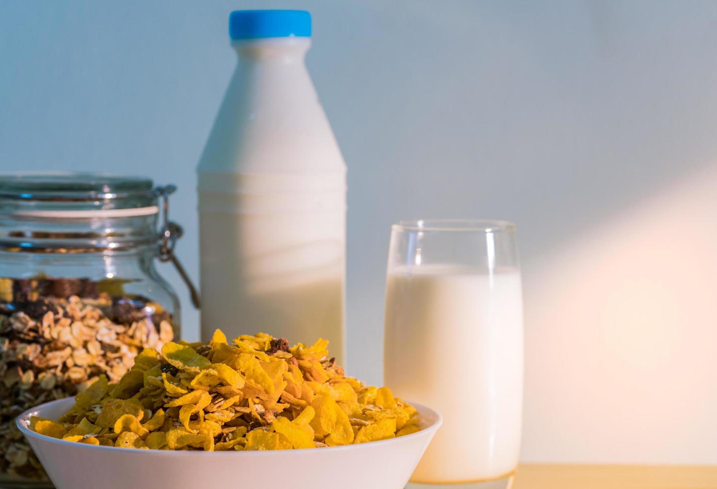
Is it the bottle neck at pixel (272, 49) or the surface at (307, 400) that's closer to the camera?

Pretty sure it's the surface at (307, 400).

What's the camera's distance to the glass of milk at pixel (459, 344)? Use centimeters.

It's about 58.4cm away.

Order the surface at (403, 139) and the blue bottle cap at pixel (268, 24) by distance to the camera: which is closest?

The blue bottle cap at pixel (268, 24) is closer.

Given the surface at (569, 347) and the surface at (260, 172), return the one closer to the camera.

The surface at (260, 172) sits closer.

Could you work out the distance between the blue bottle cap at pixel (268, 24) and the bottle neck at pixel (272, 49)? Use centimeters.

roughly 1.3cm

